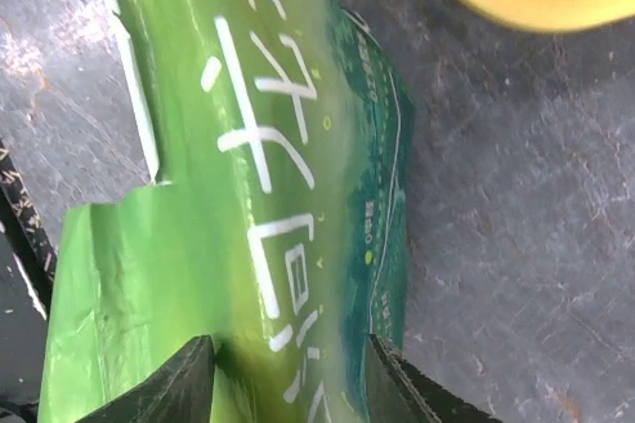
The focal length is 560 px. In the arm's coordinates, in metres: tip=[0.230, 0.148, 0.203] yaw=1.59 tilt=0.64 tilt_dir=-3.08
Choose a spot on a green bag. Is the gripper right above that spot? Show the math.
Green bag: pixel (247, 253)
Spot straight below the gripper: (288, 349)
Error right in the image ~ -0.008 m
Error up in the image ~ 0.028 m
Image right, in the arm's axes = (cos(yaw), sin(yaw)) = (cos(1.59), sin(1.59)) = (-0.019, 1.000)
Image up, in the arm's axes = (-sin(yaw), cos(yaw)) = (-1.000, -0.019)
Move = error right * image right + error up * image up = -0.008 * (-0.019, 1.000) + 0.028 * (-1.000, -0.019) = (-0.028, -0.009) m
New position = tip + move = (0.230, 0.148) + (-0.028, -0.009) = (0.202, 0.139) m
Length of the move = sqrt((-0.028)**2 + (-0.009)**2) = 0.029 m
Lined up (within 0.02 m)? 0.029 >= 0.02, so no
